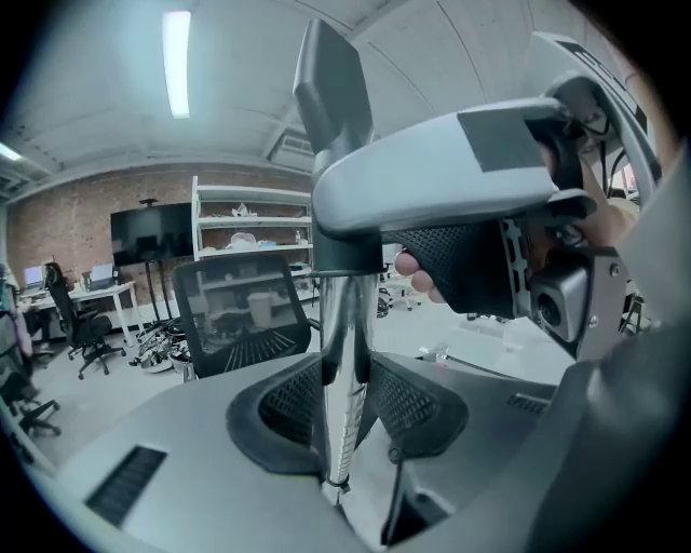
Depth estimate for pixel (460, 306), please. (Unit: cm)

8.9 centimeters

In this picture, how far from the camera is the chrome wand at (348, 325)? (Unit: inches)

3.6 inches

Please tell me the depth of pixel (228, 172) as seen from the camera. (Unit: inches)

84.6 inches

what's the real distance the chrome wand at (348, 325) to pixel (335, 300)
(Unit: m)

0.016 meters

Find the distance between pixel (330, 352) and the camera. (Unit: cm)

9.3 centimeters

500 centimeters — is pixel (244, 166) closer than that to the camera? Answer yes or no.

Yes

